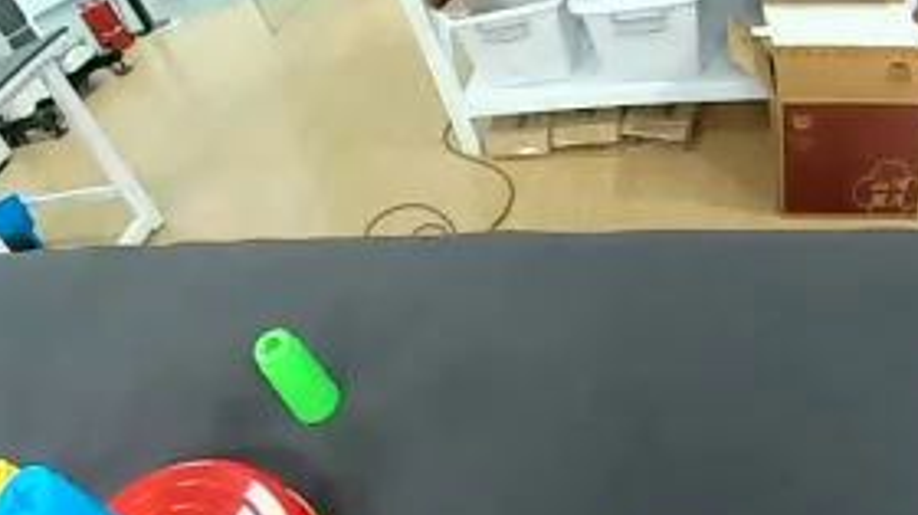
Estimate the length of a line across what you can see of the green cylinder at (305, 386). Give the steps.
Physical span ≈ 5.9 cm
Edges: (263, 333), (330, 418)
Apparent span = √((330 - 263)² + (418 - 333)²) = 108 px
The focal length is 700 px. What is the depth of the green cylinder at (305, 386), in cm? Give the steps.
Depth = focal length × physical span / apparent span = 700 × 5.9 / 108 = 38.2 cm
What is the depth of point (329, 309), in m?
0.44
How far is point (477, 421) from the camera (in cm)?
34.6
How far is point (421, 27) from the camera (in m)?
1.60
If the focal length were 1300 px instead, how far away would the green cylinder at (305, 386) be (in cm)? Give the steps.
Depth = focal length × physical span / apparent span = 1300 × 5.9 / 108 = 71.0 cm
